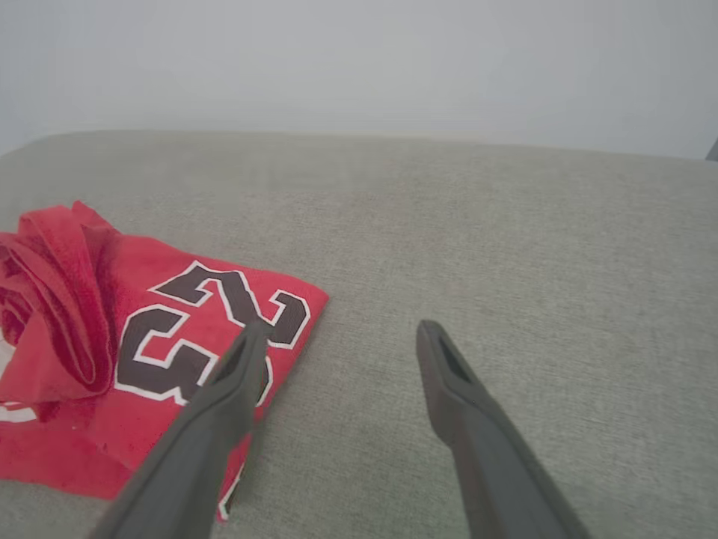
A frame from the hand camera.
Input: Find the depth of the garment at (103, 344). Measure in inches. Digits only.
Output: 6.6
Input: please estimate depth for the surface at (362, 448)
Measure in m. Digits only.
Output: 0.188
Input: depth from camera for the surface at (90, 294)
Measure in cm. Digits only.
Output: 17.5
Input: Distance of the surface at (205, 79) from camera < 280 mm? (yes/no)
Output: no
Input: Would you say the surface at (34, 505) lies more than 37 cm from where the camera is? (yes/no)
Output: no
